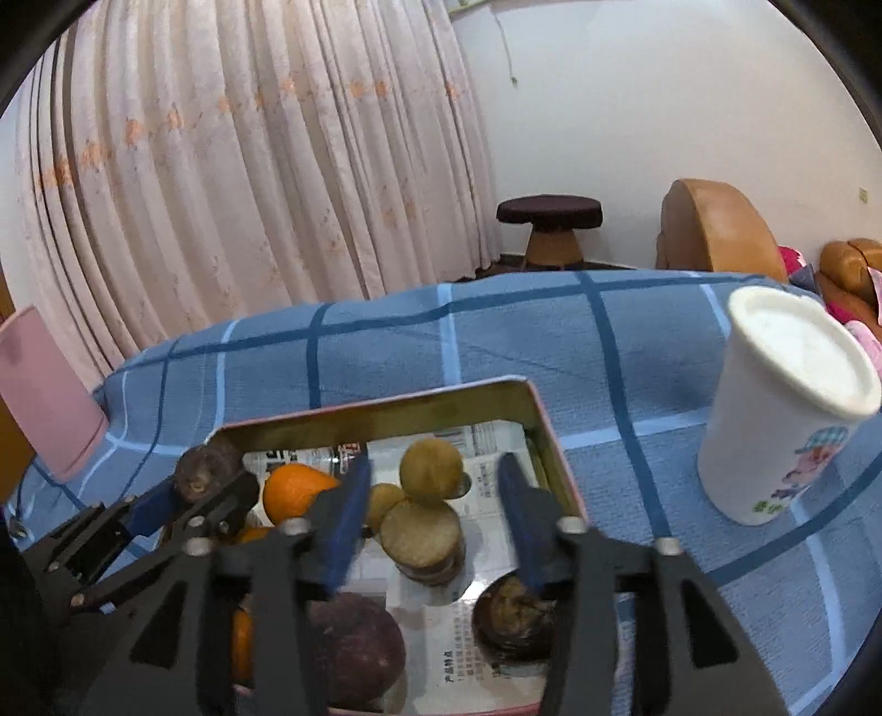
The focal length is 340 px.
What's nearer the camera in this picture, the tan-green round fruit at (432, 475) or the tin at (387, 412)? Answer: the tan-green round fruit
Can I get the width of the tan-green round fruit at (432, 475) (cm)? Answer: ~2.3 cm
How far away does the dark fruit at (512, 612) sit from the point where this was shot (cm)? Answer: ~9.3 cm
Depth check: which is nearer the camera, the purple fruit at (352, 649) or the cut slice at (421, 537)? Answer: the purple fruit
